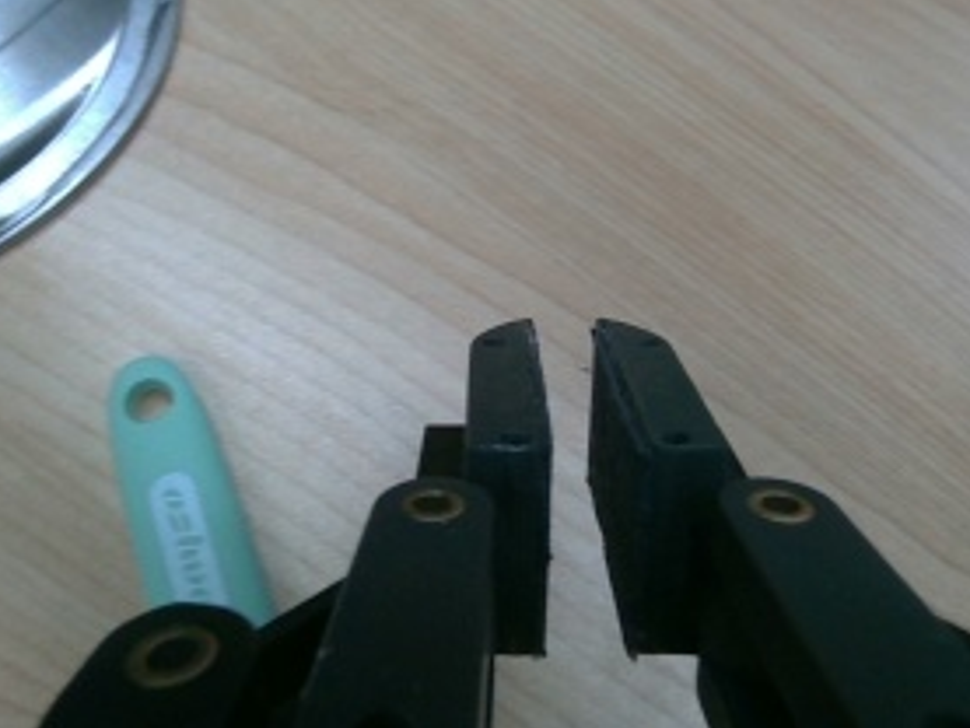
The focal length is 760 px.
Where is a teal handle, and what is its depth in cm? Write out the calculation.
Pixel: (197, 561)
Edges: (128, 514), (228, 483)
Apparent span = √((228 − 128)² + (514 − 483)²) = 105 px
Actual span ≈ 1.6 cm
Distance from the camera = focal length × actual span / apparent span = 760 × 1.6 / 105 = 11.6 cm
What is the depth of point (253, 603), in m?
0.121
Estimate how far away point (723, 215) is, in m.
0.166
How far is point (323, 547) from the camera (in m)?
0.130
